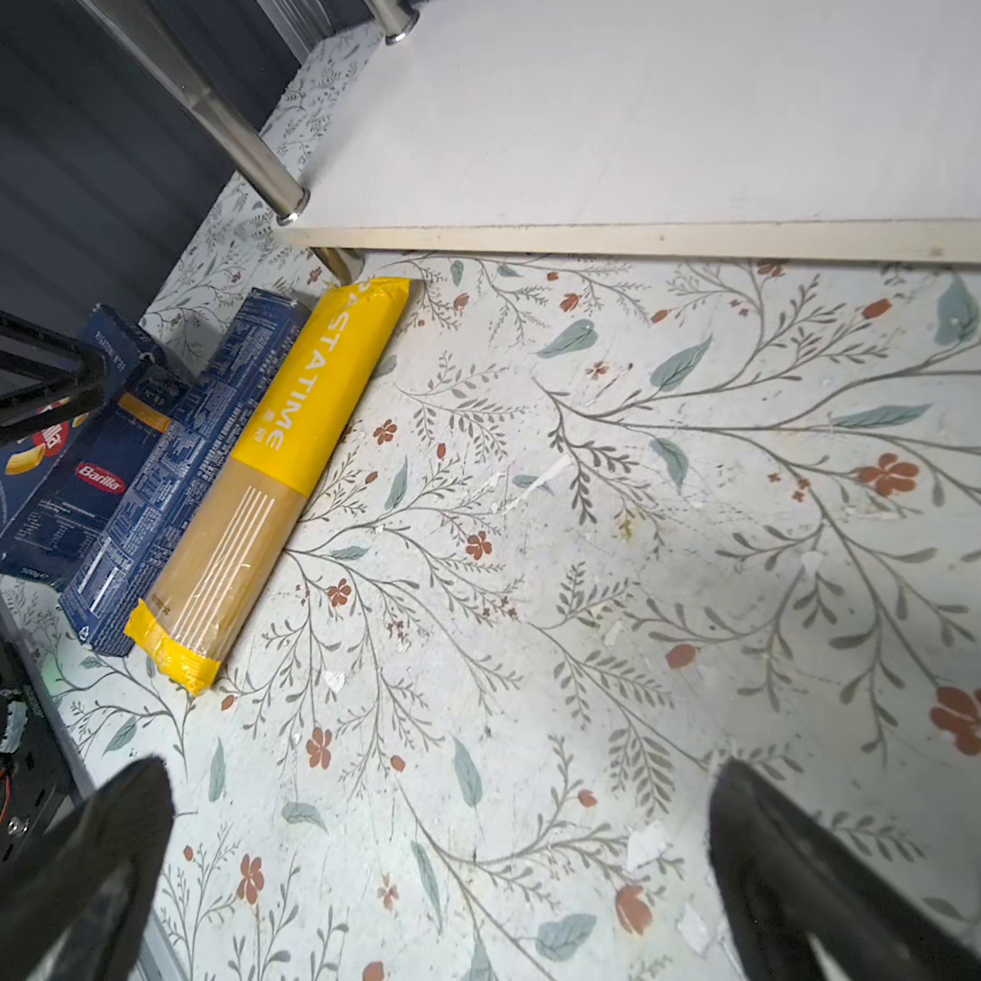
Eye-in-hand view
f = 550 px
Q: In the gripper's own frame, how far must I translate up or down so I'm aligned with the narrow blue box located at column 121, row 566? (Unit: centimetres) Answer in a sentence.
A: The up/down move of the end effector in its own frame that lines it up with the narrow blue box located at column 121, row 566 is 13.1 cm down.
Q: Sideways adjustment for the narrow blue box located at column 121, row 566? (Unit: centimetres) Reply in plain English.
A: For the narrow blue box located at column 121, row 566: 22.5 cm to the left.
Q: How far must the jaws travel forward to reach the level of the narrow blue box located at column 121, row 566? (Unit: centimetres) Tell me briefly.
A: About 25.1 cm along the axis.
